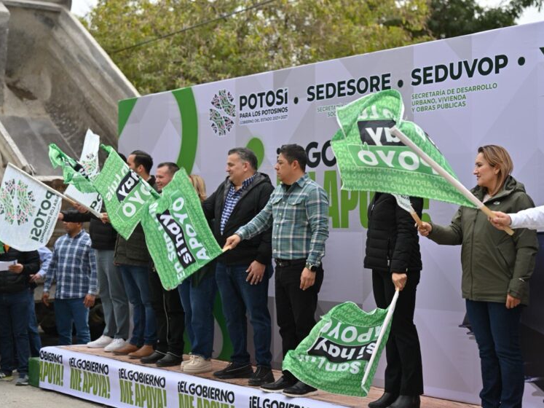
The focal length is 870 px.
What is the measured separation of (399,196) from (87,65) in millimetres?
6526

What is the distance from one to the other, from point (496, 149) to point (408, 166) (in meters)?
0.73

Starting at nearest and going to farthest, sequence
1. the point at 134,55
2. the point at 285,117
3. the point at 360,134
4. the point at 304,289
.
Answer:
1. the point at 360,134
2. the point at 304,289
3. the point at 285,117
4. the point at 134,55

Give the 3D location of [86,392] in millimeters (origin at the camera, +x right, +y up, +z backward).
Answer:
(-1752, -1777, -8203)

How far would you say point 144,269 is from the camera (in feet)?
26.5

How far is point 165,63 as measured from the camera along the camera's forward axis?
19.5m

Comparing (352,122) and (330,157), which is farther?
(330,157)

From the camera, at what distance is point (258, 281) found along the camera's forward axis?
6.94 meters

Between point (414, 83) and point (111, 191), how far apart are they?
275 centimetres

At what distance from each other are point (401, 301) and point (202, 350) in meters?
2.36

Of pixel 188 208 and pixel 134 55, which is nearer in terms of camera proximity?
pixel 188 208

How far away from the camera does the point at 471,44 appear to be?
6.24 meters

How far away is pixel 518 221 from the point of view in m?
4.88

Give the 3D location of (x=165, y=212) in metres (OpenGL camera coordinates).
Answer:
(-0.85, -0.07, -6.96)

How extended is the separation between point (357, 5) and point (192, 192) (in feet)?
46.6

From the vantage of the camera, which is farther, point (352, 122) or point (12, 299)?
point (12, 299)

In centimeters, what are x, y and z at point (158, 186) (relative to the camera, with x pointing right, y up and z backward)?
(-106, 16, -810)

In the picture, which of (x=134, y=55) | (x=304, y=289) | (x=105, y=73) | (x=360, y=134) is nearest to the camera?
(x=360, y=134)

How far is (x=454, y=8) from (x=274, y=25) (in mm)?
10153

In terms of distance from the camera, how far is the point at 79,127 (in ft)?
36.8

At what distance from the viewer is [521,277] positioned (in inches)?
211

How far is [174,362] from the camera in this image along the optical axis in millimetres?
7817

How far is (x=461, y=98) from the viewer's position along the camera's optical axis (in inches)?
248
